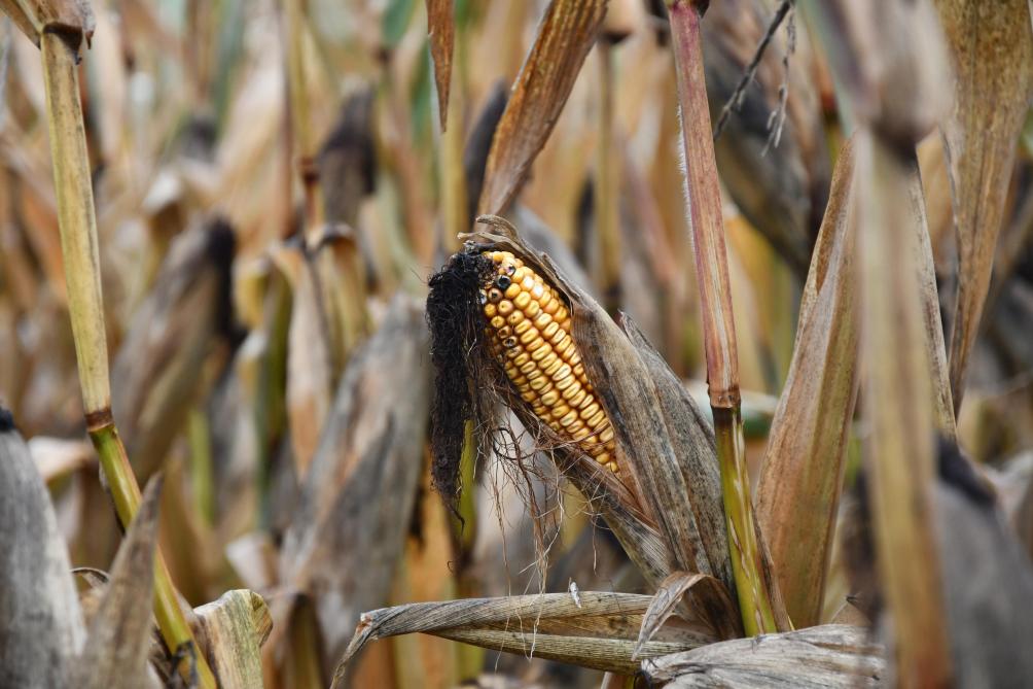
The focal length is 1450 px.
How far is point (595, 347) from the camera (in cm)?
74.0
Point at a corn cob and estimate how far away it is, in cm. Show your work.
Pixel: (542, 355)
Edge pixels: (489, 251), (614, 473)
Apparent span = √((614 − 489)² + (473 − 251)²) = 255 px
True span ≈ 13.4 cm
Distance = focal length × true span / apparent span = 1450 × 13.4 / 255 = 76.2 cm
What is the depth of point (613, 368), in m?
0.741
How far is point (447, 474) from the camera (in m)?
0.805
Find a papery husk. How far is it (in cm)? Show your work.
Pixel: (642, 440)
Edge pixels: (503, 219), (729, 589)
Apparent span = √((729 − 503)² + (589 − 219)²) = 434 px
True span ≈ 22.3 cm
Distance = focal length × true span / apparent span = 1450 × 22.3 / 434 = 74.5 cm
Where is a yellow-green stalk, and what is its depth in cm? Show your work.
Pixel: (91, 311)
Edge pixels: (44, 27), (184, 674)
Apparent span = √((184 − 44)² + (674 − 27)²) = 662 px
True span ≈ 33.0 cm
Distance = focal length × true span / apparent span = 1450 × 33.0 / 662 = 72.3 cm
